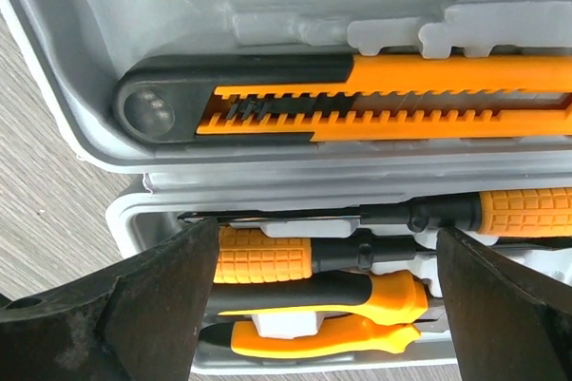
- Which side would I find the screwdriver at <571, 211> on relative to my fingers, left or right?
- right
- How far from the tips of my gripper is the orange utility knife at <333, 97> in cm?
- 5.0 cm
